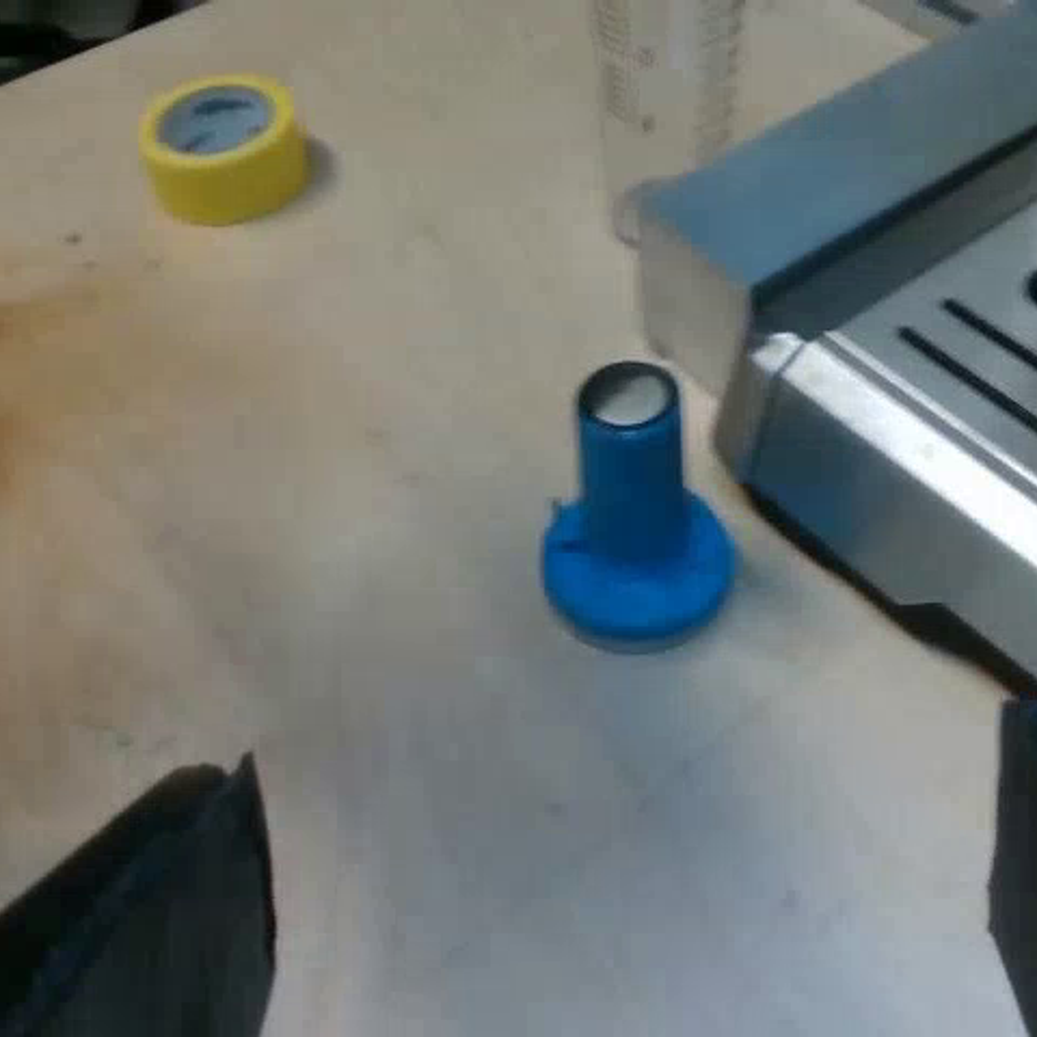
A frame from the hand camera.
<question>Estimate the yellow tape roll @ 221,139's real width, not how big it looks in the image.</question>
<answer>about 0.052 meters</answer>
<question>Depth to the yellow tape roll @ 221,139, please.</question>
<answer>about 0.461 meters</answer>
